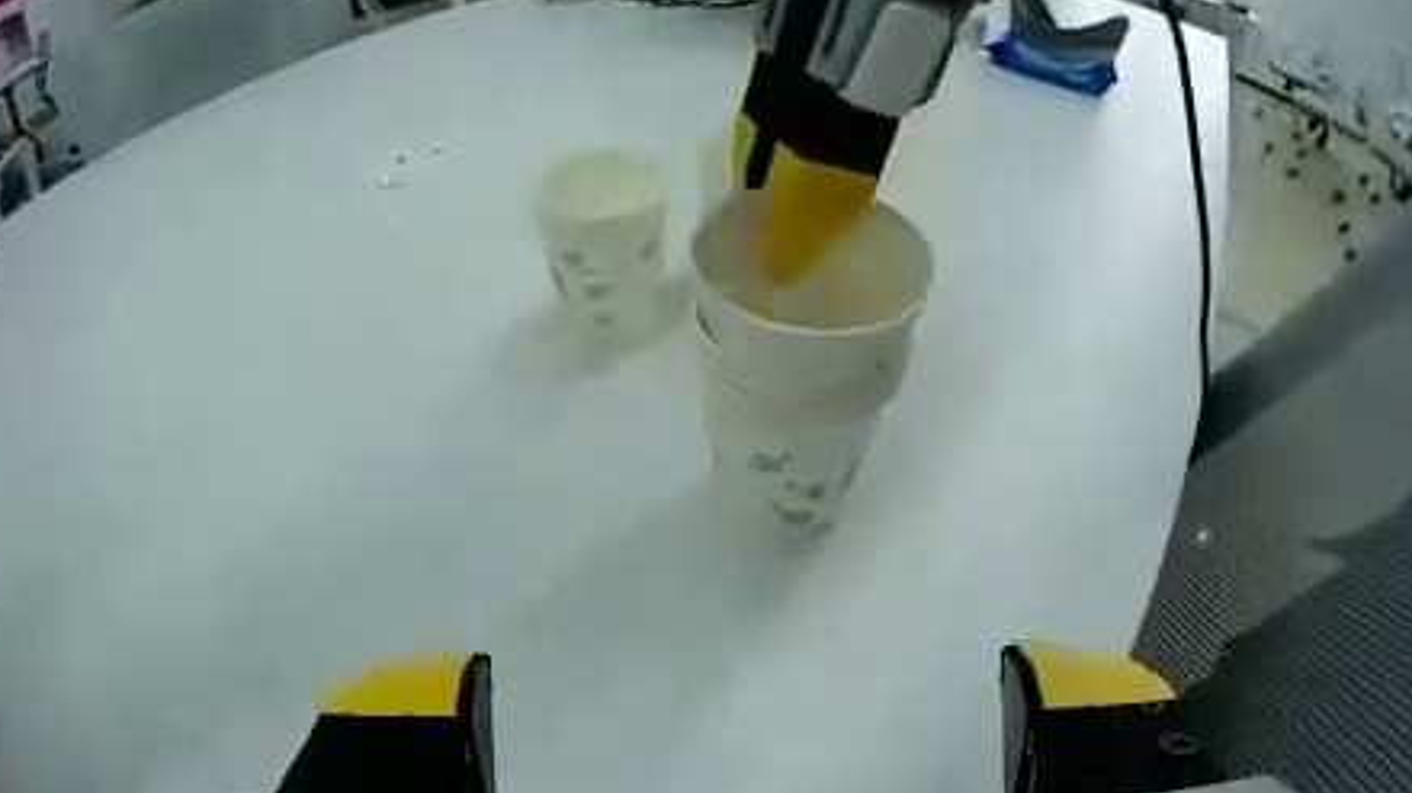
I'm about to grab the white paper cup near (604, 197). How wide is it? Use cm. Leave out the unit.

5.6

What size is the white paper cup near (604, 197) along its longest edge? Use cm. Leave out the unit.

9.7

